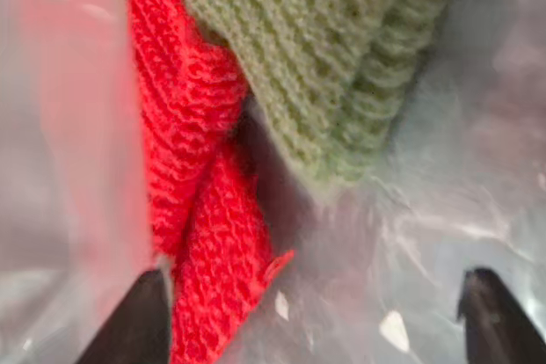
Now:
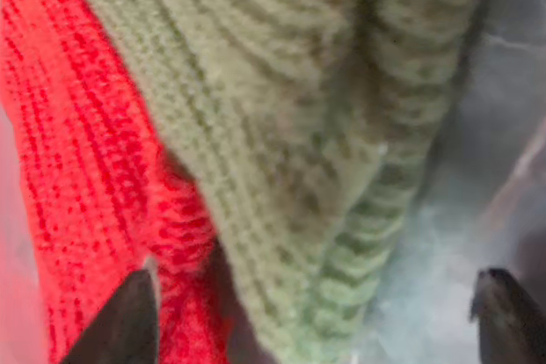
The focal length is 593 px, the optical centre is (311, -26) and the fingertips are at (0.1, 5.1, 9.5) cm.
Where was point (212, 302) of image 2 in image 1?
[242, 156]
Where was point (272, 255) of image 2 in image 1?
[313, 75]
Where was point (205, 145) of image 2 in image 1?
out of view
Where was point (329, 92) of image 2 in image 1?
out of view
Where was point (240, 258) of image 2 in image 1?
[273, 92]
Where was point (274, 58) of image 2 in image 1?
out of view
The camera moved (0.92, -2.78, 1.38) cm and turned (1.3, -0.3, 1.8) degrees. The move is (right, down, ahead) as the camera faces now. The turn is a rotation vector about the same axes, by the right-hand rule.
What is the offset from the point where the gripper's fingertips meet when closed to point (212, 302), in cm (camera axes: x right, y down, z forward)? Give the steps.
In image 1: (242, 156)
Lens distortion: small
Without the rotation = (242, 156) rotated by (-1.3, 0.3, -1.8) degrees = (251, 173)
Parallax in y = 173 − 302 = -129 px
Pixels from centre = 173 − (-26) = 199 px
Depth = (focal length × move down − pixels from centre × move ahead) / parallax = (593 × (-2.78) − 199 × 1.38) / (-129) = (-1648.54 − 274.62) / (-129) = -1923.16 / (-129) = 14.9 cm
Right of the camera ≈ -2.5 cm
Down from the camera ≈ 7.7 cm
Offset = (right, down, depth) − fingertips = (-2.5, 7.7, 14.9) − (0.1, 5.1, 9.5) = (-2.6, 2.6, 5.4) cm
Between the fingers? no
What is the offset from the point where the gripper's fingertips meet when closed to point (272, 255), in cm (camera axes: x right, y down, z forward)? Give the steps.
In image 1: (313, 75)
Lens distortion: small
Without the rotation = (313, 75) rotated by (-1.3, 0.3, -1.8) degrees = (320, 89)
Parallax in y = 89 − 255 = -166 px
Pixels from centre = 89 − (-26) = 115 px
Depth = (focal length × move down − pixels from centre × move ahead) / parallax = (593 × (-2.78) − 115 × 1.38) / (-166) = (-1648.54 − 158.7) / (-166) = -1807.24 / (-166) = 10.9 cm
Right of the camera ≈ -0.7 cm
Down from the camera ≈ 4.8 cm
Offset = (right, down, depth) − fingertips = (-0.7, 4.8, 10.9) − (0.1, 5.1, 9.5) = (-0.8, -0.3, 1.4) cm
Between the fingers? maybe
